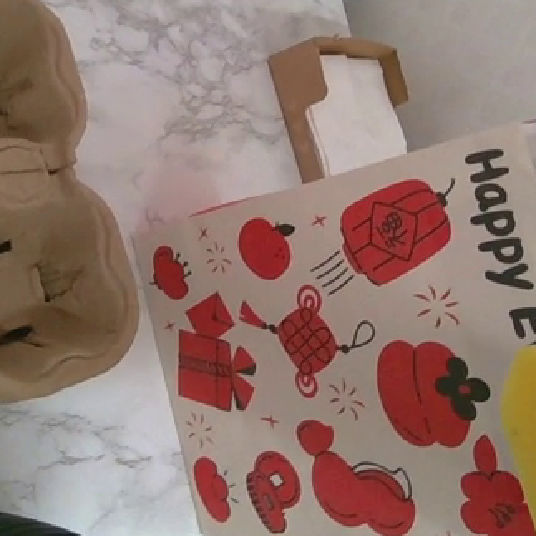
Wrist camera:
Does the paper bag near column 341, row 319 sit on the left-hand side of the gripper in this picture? no
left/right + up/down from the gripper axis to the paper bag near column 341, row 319 right by 8 cm, then down by 17 cm
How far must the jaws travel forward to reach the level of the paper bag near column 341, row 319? 20 cm
